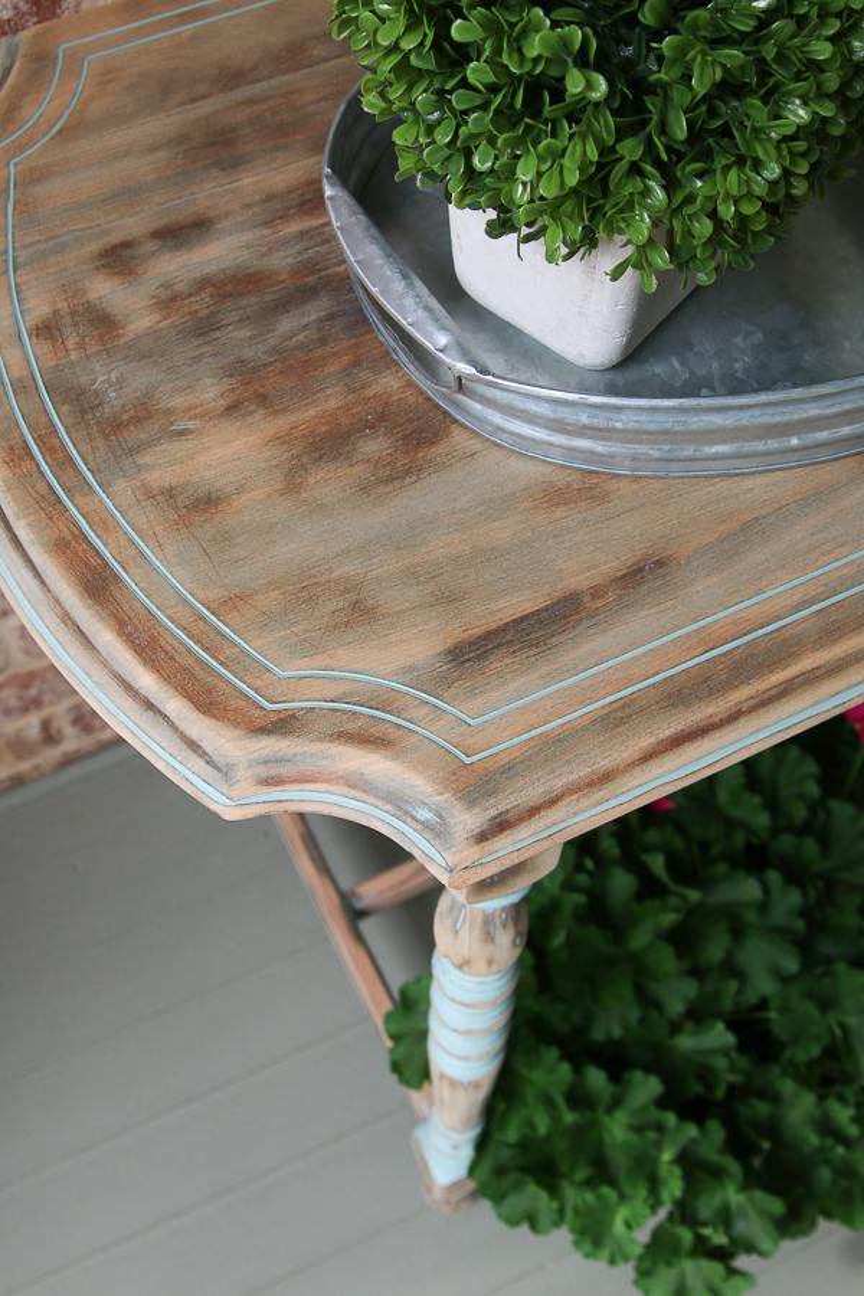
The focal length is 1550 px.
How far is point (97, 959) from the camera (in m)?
1.726
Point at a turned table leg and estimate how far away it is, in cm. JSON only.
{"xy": [470, 1018], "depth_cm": 115.8}
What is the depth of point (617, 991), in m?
1.408
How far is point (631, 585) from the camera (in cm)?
95.3
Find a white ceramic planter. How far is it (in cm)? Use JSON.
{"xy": [562, 293], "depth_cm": 98.9}
